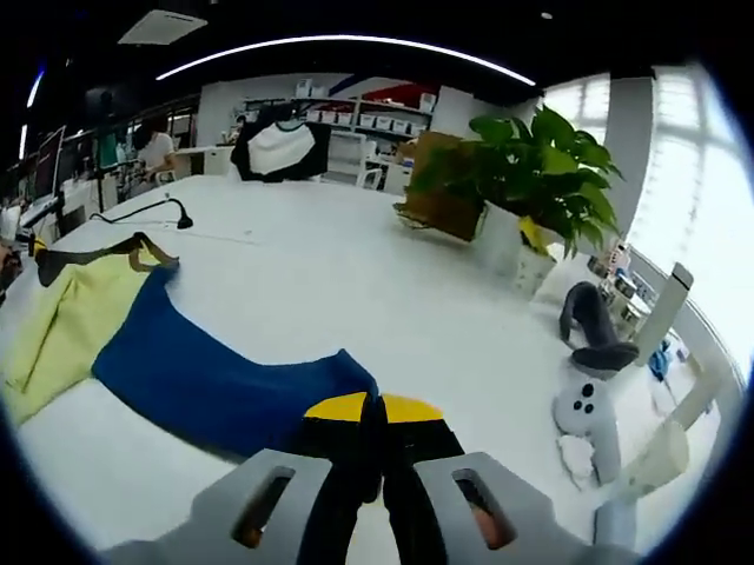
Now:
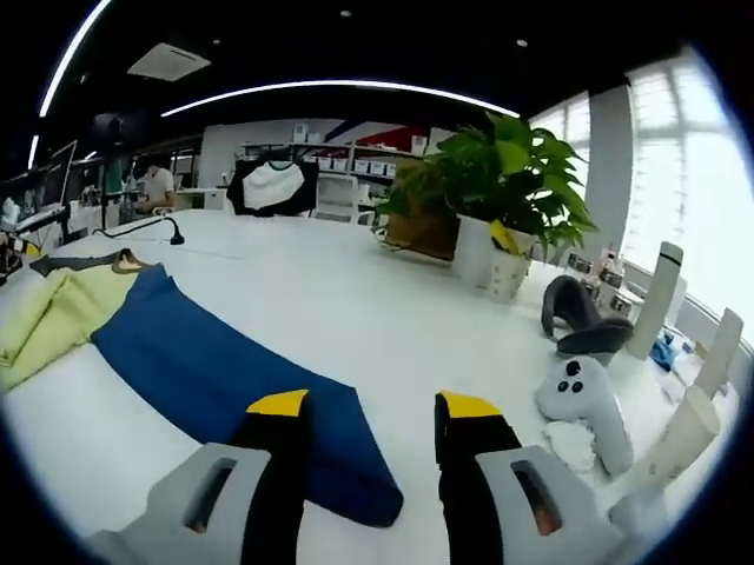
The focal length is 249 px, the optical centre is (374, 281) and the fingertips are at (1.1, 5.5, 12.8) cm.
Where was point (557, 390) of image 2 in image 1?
[573, 407]
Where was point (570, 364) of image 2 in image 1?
[586, 386]
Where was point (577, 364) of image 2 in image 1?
[591, 387]
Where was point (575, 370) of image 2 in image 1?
[589, 391]
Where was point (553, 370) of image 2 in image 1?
[568, 382]
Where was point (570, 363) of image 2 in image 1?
[586, 384]
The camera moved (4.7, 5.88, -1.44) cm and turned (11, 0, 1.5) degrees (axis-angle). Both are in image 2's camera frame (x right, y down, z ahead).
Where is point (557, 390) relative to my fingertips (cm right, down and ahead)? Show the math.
Match in image 1: (573, 407)
Lens distortion: too large to triangulate
Estimated depth ≈ 15.4 cm
Right of the camera ≈ 15.7 cm
Down from the camera ≈ 9.3 cm
From the fingertips = (right, down, depth) - fingertips = (15.7, 9.3, 15.4) - (1.1, 5.5, 12.8) = (14.6, 3.8, 2.6) cm
Between the fingers? no
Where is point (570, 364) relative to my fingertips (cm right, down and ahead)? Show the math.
Match in image 1: (586, 386)
Lens distortion: too large to triangulate
Estimated depth ≈ 16.0 cm
Right of the camera ≈ 17.4 cm
Down from the camera ≈ 7.3 cm
From the fingertips = (right, down, depth) - fingertips = (17.4, 7.3, 16.0) - (1.1, 5.5, 12.8) = (16.3, 1.8, 3.2) cm
Between the fingers? no
